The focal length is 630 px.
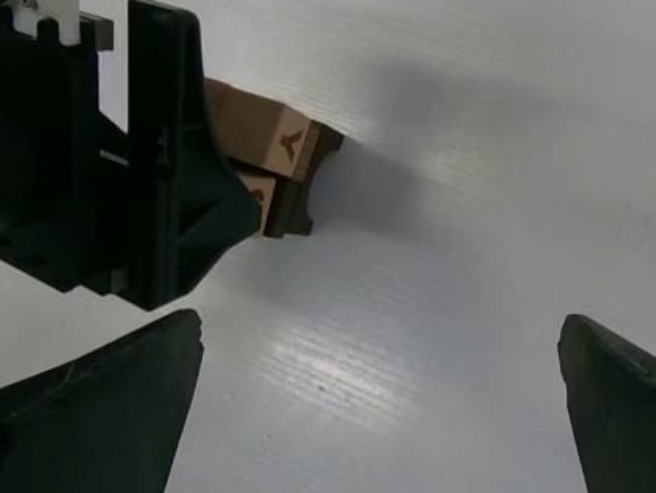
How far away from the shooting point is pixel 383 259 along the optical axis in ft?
1.097

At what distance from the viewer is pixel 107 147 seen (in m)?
0.210

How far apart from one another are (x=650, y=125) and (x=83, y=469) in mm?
282

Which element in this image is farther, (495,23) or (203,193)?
(495,23)

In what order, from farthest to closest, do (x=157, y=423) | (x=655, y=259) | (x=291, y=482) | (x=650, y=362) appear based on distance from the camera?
(x=291, y=482)
(x=655, y=259)
(x=157, y=423)
(x=650, y=362)

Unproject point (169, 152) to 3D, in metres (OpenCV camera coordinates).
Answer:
(-0.049, -0.029, 0.203)

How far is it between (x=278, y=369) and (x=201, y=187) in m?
0.152

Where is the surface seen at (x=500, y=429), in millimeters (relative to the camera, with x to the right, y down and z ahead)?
(87, 93, 309)

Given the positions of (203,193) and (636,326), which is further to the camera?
(636,326)

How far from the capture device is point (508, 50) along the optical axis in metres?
0.313

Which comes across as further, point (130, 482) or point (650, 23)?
point (650, 23)

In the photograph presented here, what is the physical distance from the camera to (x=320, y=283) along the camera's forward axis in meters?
0.348

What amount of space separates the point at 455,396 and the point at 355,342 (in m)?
0.061

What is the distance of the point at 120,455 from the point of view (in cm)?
11.3

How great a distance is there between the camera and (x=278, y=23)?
1.188 feet

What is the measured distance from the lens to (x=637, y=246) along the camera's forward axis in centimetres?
28.7

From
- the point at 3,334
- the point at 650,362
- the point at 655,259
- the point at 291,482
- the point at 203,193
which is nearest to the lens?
the point at 650,362

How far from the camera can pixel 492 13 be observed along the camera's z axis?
1.038 feet

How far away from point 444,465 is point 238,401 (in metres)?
0.122

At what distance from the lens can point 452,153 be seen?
0.322 metres

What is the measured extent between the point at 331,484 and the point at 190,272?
0.531ft

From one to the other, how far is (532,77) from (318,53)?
0.390 ft

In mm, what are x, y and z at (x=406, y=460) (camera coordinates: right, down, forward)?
(41, 112, 326)
